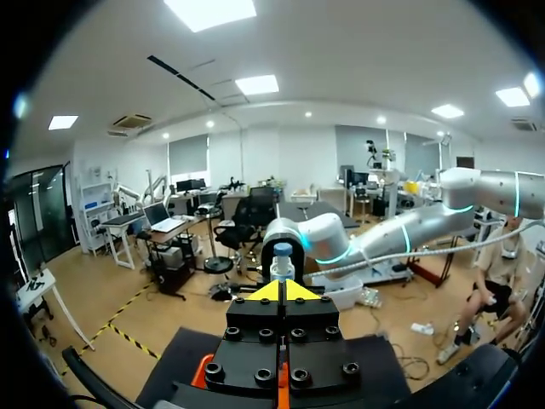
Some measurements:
Q: The point at column 354, row 333 is how far from the camera?
a. 2.4 m b. 1.1 m c. 5.1 m d. 0.5 m
A: b
Q: Which is farther away in this picture, the point at column 197, row 139 or the point at column 336, row 83?
a. the point at column 336, row 83 b. the point at column 197, row 139
A: b
Q: Find the depth of the point at column 182, row 342.
a. 0.4 m b. 0.3 m
A: a
Q: How far apart, point to point, are the point at column 354, row 333 and the point at column 182, row 342?
a. 2.4 m b. 4.2 m c. 1.3 m d. 0.7 m
A: c
Q: Estimate the distance from the camera to the point at column 168, row 244.
a. 2.2 m b. 4.1 m
A: a
